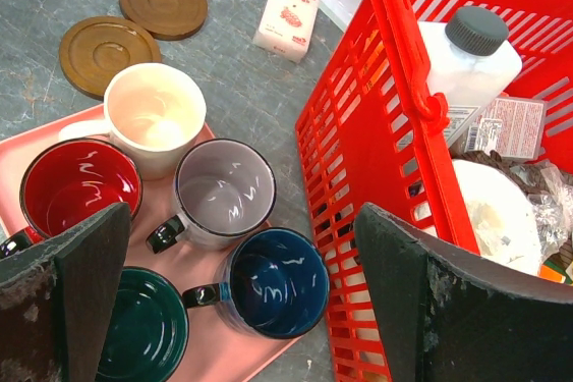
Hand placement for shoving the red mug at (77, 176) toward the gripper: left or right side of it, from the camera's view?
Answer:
Left
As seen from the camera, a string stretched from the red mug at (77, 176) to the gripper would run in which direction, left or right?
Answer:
Right
